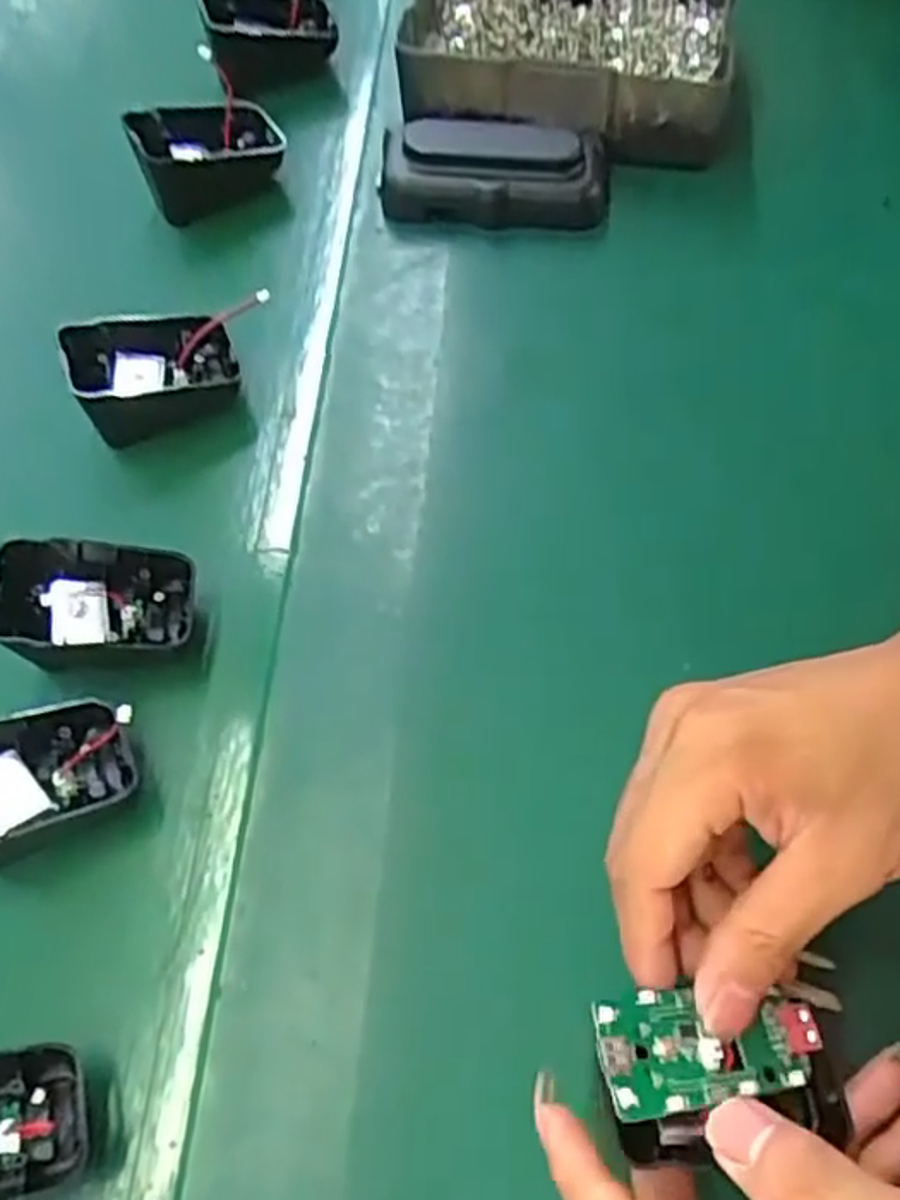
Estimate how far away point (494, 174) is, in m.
0.45
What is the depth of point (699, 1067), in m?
0.27
